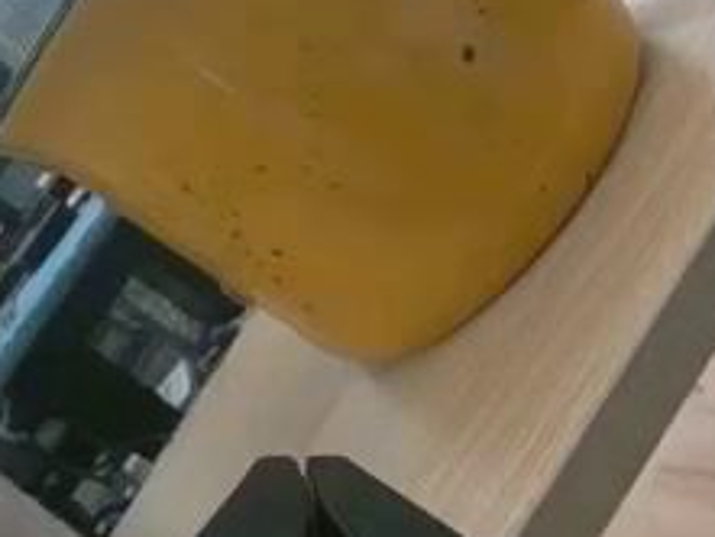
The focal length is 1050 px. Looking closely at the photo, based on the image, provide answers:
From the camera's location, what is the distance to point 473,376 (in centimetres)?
18.9

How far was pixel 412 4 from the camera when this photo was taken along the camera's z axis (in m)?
0.183

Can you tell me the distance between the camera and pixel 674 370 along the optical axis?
16.2cm

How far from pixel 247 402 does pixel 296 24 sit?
0.446 ft

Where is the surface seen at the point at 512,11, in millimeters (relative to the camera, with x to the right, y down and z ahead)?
(26, -44, 190)

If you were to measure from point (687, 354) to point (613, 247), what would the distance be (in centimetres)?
2.4

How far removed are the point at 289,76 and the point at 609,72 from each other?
59mm

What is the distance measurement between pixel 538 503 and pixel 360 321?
0.069 m

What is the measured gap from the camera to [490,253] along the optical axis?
0.198m

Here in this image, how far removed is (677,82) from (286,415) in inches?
4.62

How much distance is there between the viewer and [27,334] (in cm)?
114.4

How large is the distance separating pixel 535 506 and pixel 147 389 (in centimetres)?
106.3

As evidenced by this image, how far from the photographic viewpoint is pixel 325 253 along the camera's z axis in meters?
0.202

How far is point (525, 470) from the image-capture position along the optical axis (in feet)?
0.525

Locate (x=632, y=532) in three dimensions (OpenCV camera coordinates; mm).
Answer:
(91, 89, 367)

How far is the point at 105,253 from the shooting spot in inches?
46.52

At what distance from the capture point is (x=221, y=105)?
18.3cm

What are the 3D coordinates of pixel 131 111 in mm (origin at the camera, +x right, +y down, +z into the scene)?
(-41, -28, 185)
